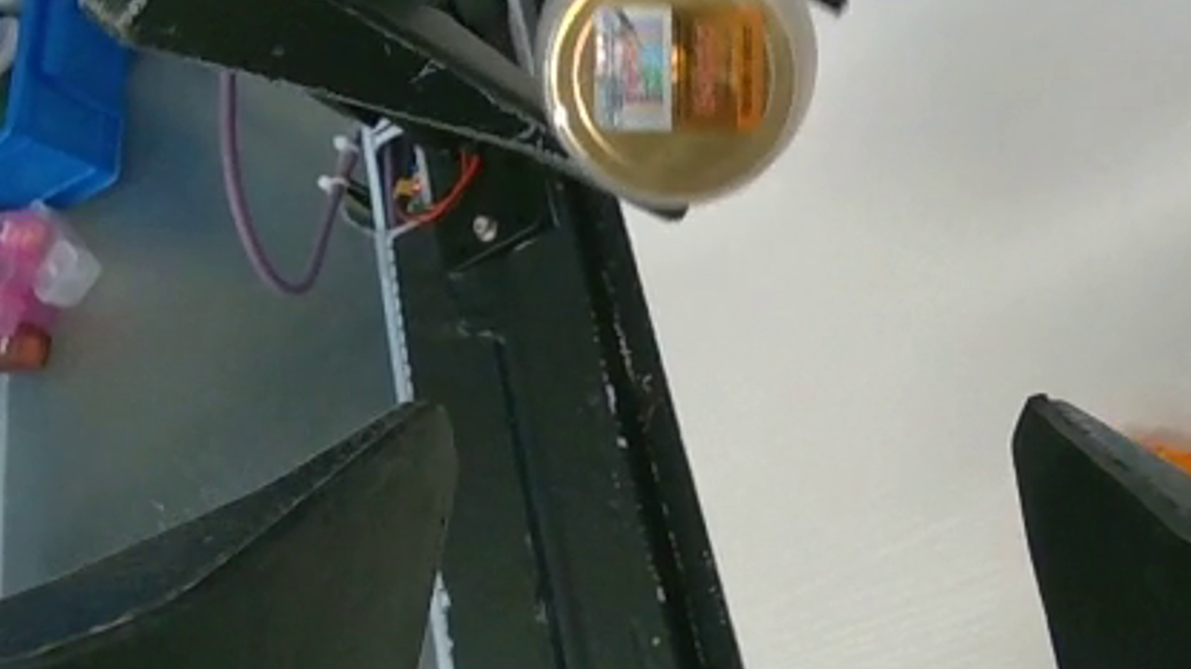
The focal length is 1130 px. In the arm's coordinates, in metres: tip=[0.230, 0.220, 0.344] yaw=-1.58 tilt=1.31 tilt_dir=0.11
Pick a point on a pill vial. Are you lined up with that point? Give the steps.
Pill vial: pixel (675, 53)
Going straight down, the gripper lands at: (1101, 647)
Error right in the picture ≈ -0.007 m
Error up in the picture ≈ 0.056 m
Picture right, in the arm's axes = (cos(yaw), sin(yaw)) = (cos(-1.58), sin(-1.58)) = (-0.009, -1.000)
Picture up, in the arm's axes = (-sin(yaw), cos(yaw)) = (1.000, -0.009)
Move = error right · picture right + error up · picture up = -0.007 · (-0.009, -1.000) + 0.056 · (1.000, -0.009) = (0.056, 0.006) m
Goal = tip + move = (0.230, 0.220) + (0.056, 0.006) = (0.286, 0.226) m
Distance to move = √(0.056² + 0.006²) = 0.056 m
Lined up (within 0.02 m)? 0.056 ≥ 0.02, so no
